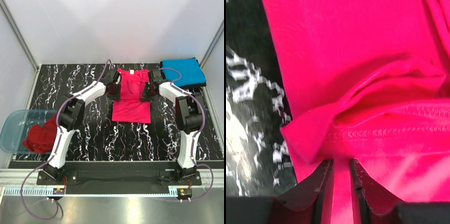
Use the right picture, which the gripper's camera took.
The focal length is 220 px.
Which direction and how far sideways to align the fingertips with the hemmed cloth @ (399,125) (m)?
My estimate is 0.036 meters right.
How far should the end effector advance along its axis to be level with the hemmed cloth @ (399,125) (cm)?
Around 1.1 centimeters forward.
